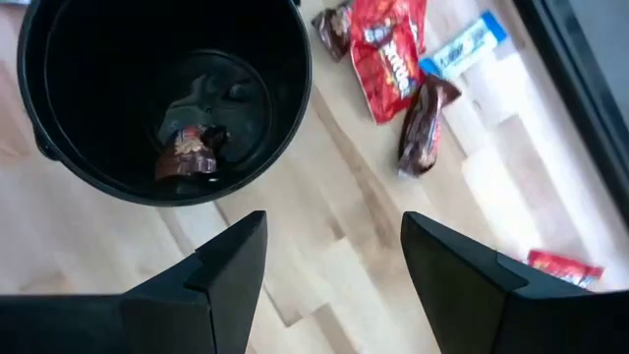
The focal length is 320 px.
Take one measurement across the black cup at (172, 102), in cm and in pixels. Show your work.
True span: about 13.9 cm
Endpoints: (25, 102), (306, 102)
Apparent span = 306 - 25 = 281 px
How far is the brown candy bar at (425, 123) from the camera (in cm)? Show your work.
True span: about 9.4 cm
Endpoints: (407, 174), (442, 79)
Apparent span = sqrt((442 - 407)^2 + (174 - 79)^2) = 101 px
Distance = focal length * true span / apparent span = 320 * 9.4 / 101 = 29.8 cm
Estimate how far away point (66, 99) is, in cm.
18.0
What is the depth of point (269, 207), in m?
0.29
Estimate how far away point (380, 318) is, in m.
0.30
